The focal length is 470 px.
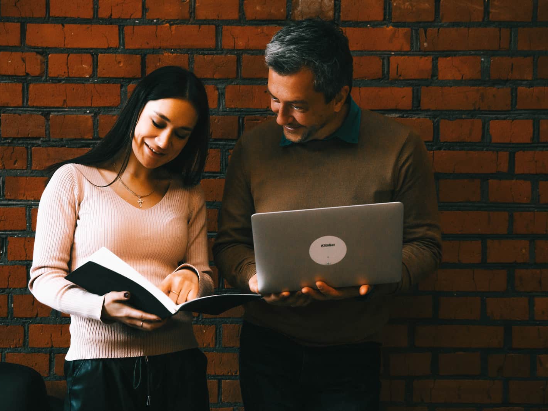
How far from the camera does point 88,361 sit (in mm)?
1303

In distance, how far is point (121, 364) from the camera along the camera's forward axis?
4.29 feet

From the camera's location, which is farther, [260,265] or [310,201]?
[310,201]

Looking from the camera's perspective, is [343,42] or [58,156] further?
[58,156]

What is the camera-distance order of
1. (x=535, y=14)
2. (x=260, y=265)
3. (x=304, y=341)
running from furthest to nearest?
(x=535, y=14) > (x=304, y=341) > (x=260, y=265)

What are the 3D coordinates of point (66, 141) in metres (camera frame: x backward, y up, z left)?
(-1.80, 0.24, 0.79)

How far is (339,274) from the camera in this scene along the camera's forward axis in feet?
4.02

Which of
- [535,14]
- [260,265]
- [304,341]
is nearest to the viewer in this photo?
[260,265]

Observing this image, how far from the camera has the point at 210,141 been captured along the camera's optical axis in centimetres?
183

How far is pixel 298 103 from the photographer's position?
1402mm

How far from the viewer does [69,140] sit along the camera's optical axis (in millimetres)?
1802

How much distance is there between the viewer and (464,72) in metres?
1.79

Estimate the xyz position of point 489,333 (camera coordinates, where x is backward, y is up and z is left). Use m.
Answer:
(-1.85, -0.50, -0.84)

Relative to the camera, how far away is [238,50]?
1797mm

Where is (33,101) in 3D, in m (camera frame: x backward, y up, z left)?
(-1.79, 0.39, 0.90)

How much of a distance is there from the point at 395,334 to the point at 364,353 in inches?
17.6

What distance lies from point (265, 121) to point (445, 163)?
0.71m

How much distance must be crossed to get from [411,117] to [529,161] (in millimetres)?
480

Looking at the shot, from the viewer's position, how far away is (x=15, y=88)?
70.3 inches

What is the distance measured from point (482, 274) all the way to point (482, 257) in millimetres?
64

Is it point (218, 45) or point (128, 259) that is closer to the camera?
point (128, 259)

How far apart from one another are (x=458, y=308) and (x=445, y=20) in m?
1.11

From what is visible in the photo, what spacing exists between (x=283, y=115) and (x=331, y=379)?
31.9 inches
